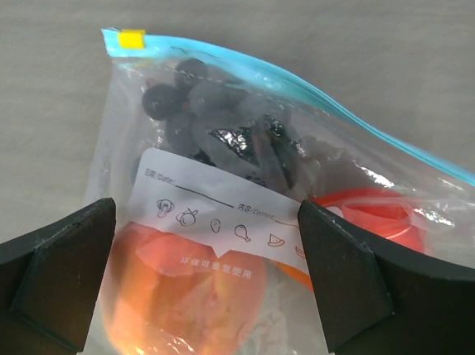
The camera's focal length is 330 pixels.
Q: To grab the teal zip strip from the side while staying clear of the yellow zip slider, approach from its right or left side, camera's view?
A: Right.
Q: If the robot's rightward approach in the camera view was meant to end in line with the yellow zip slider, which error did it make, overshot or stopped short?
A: Overshot.
